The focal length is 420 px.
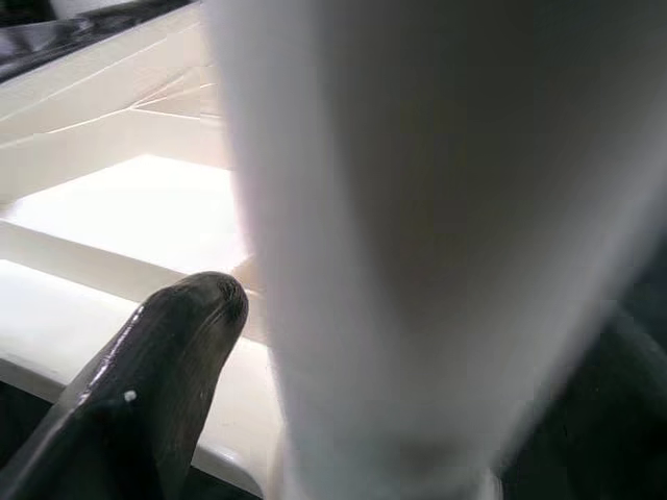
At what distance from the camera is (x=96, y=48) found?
14.85 inches

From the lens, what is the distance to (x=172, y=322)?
6.7 cm

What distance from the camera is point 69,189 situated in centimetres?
24.5

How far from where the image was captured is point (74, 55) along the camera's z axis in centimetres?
36.2

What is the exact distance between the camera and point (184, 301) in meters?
0.074

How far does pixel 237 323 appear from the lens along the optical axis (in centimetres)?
9.7

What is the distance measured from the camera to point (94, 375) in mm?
61

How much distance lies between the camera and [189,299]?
7.6 cm
